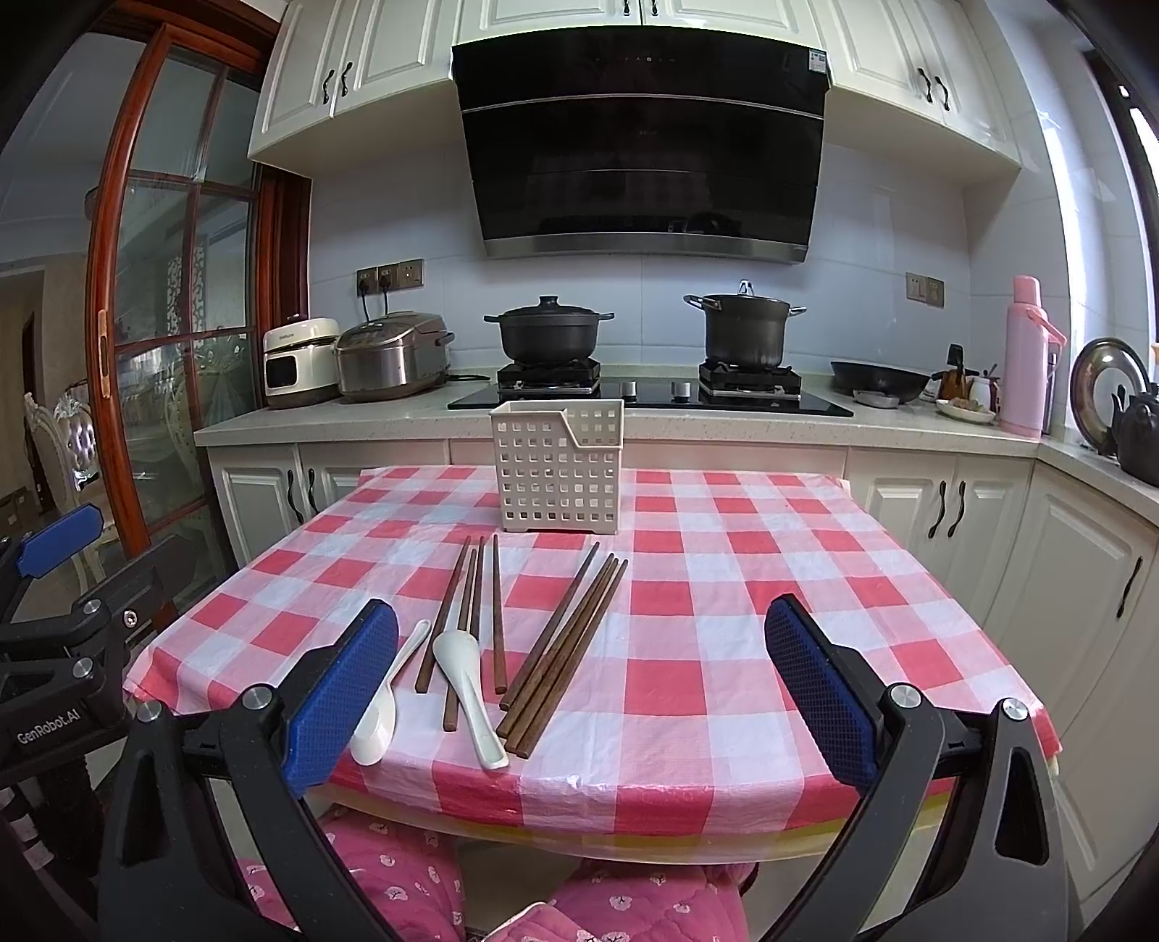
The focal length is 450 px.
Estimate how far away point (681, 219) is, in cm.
101.2
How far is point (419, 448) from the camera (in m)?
0.799
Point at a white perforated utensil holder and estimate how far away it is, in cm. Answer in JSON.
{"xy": [557, 449], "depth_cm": 49.5}
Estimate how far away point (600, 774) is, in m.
0.220
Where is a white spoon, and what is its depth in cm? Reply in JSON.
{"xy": [371, 737], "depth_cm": 22.7}
